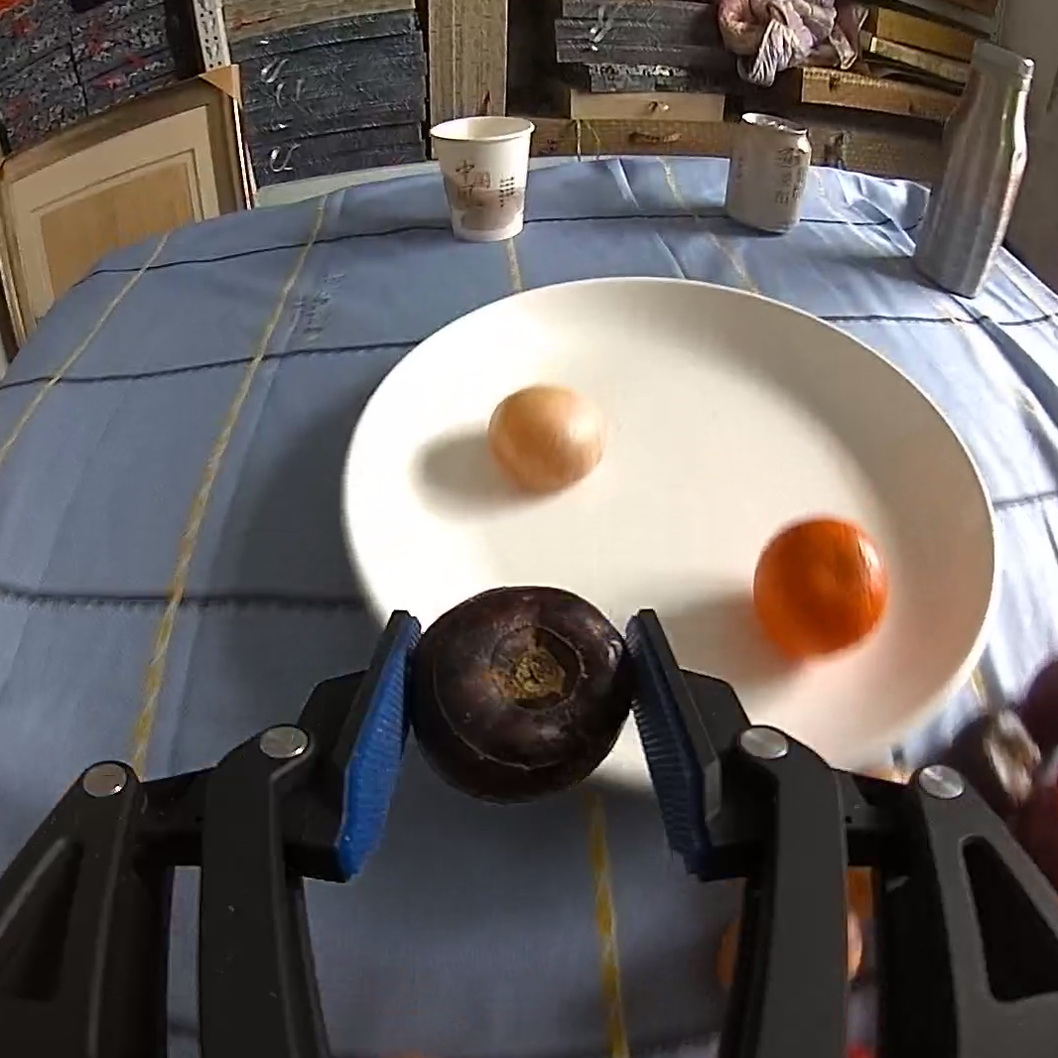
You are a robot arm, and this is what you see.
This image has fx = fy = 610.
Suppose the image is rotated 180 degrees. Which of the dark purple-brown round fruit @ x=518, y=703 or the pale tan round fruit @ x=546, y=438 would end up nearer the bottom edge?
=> The pale tan round fruit.
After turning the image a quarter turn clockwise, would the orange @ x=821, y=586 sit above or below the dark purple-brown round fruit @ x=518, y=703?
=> Below.
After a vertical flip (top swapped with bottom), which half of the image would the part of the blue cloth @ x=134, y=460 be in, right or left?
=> Left.
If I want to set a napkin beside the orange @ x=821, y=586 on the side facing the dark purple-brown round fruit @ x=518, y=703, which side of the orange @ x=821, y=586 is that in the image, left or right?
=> Left.
